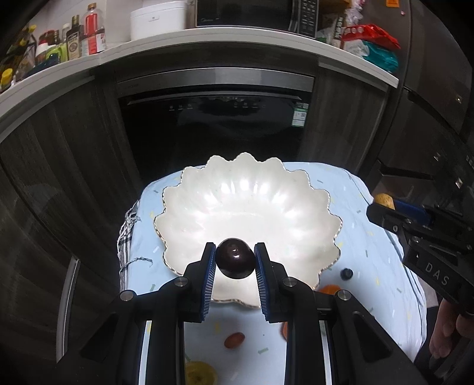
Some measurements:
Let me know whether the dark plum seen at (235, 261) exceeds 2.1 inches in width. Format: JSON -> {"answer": false}
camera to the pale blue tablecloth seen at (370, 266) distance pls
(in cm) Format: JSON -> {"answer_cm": 25.5}
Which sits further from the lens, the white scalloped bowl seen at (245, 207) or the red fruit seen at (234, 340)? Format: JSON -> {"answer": "white scalloped bowl"}
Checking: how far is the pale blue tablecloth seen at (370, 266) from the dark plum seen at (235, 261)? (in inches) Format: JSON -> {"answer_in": 12.2}
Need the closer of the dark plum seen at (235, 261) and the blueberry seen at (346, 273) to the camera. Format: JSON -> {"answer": "dark plum"}
